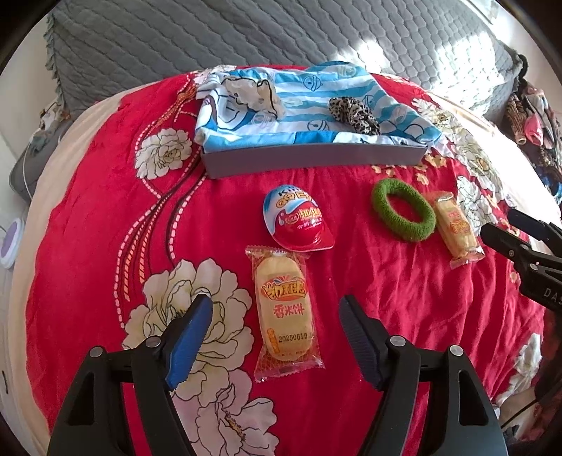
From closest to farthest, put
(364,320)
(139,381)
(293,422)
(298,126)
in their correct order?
(139,381)
(364,320)
(293,422)
(298,126)

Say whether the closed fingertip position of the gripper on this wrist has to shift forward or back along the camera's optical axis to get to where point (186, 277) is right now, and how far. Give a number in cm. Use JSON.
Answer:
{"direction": "forward", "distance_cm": 3.0}

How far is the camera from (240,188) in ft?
0.659

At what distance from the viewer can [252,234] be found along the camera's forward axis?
0.180 meters

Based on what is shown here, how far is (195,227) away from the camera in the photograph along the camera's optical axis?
0.589 feet

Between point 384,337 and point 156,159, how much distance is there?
27.5 cm

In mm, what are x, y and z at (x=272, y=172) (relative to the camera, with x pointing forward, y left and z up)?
(212, 5, 69)

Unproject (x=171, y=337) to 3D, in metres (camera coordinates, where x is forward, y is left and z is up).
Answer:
(0.072, 0.042, -0.039)

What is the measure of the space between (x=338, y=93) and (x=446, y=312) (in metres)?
0.333

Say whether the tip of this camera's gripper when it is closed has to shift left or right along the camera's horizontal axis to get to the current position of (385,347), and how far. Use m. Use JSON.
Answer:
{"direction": "right", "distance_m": 0.041}

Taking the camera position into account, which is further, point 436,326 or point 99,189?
point 99,189

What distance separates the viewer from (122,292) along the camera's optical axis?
0.148 metres

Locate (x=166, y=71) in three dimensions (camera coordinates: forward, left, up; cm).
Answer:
(38.4, 29.6, 45.0)

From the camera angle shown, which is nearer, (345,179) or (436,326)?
(436,326)

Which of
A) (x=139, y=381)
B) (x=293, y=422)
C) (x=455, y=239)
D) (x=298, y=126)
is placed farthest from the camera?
(x=298, y=126)

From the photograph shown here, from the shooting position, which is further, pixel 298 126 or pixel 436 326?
pixel 298 126

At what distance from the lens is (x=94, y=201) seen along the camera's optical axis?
184 mm

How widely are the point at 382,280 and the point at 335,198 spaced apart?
89 mm

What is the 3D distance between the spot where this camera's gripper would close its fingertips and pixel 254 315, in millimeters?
34

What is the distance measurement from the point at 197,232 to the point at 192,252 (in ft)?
0.061

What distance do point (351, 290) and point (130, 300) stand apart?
0.599 ft

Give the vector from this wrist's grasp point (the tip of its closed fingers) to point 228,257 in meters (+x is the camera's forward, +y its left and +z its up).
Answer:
(0.040, 0.039, 0.021)

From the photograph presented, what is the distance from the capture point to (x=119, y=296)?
14.6 centimetres

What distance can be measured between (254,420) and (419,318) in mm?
155

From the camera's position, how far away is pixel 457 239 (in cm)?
15.5

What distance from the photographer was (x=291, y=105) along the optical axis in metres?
0.262

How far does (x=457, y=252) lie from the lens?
0.505 ft
